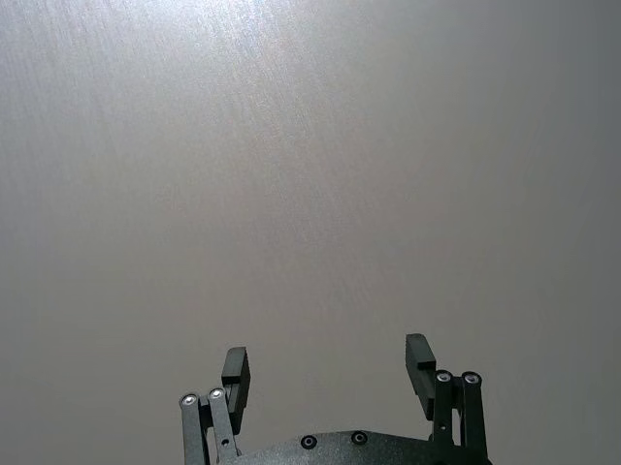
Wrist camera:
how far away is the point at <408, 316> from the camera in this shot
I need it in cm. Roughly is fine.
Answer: about 32 cm
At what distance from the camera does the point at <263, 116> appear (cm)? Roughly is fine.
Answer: about 34 cm
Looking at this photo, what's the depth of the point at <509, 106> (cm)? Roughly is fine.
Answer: about 35 cm
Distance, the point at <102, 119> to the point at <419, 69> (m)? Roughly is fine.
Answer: about 0.29 m
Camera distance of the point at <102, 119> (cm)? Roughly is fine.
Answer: about 33 cm
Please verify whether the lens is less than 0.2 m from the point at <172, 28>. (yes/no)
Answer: no
